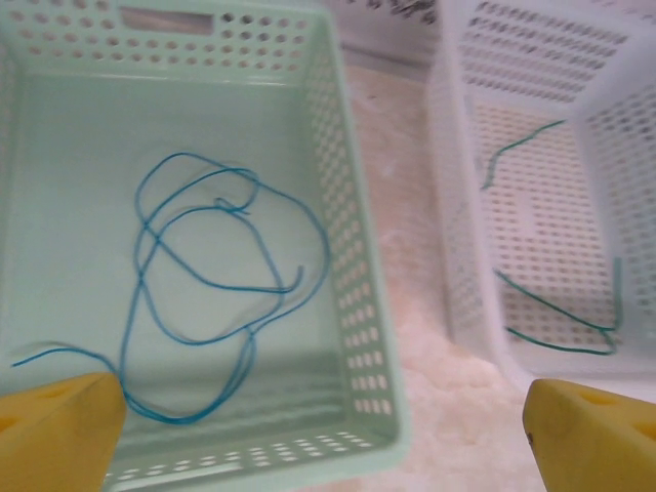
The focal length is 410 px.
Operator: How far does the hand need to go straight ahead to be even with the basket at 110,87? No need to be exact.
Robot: approx. 0.30m
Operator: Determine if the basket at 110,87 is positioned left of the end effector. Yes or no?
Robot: yes
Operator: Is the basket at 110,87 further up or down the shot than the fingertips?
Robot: up
